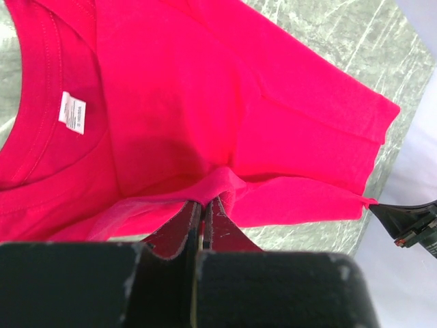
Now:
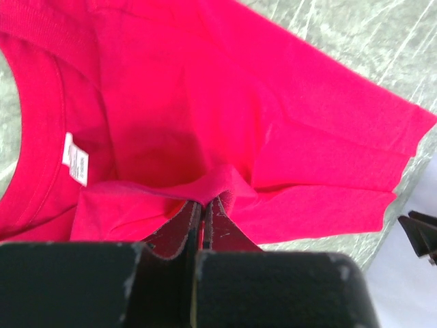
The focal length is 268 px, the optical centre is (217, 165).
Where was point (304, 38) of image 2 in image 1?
[275, 23]
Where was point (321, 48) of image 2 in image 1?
[291, 34]
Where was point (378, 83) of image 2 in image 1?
[344, 71]
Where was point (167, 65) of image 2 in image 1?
[155, 35]
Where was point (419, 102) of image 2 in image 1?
[383, 93]
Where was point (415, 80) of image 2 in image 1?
[377, 71]
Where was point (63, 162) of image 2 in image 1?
[60, 119]
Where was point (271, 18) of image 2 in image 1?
[246, 2]
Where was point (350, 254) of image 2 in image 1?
[334, 243]
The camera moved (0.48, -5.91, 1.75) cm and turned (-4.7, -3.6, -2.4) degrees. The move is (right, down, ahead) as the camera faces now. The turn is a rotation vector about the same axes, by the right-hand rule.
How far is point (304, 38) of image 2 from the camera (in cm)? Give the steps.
Same point in image 1: (275, 23)
Lens distortion: small
Without the rotation = (275, 23) rotated by (4.7, 3.6, 2.4) degrees = (303, -6)
Shift in y = -6 - 38 = -44 px
Pixels from centre = -6 - 165 = -171 px
Depth = (focal length * move down - pixels from centre * move ahead) / shift = (268 * (-5.91) - (-171) * 1.75) / (-44) = (-1583.88 - (-299.25)) / (-44) = -1284.63 / (-44) = 29.2 cm
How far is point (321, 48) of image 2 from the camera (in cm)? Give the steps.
Same point in image 1: (291, 34)
Lens distortion: small
Without the rotation = (291, 34) rotated by (4.7, 3.6, 2.4) degrees = (320, 6)
Shift in y = 6 - 48 = -42 px
Pixels from centre = 6 - 165 = -159 px
Depth = (focal length * move down - pixels from centre * move ahead) / shift = (268 * (-5.91) - (-159) * 1.75) / (-42) = (-1583.88 - (-278.25)) / (-42) = -1305.63 / (-42) = 31.1 cm
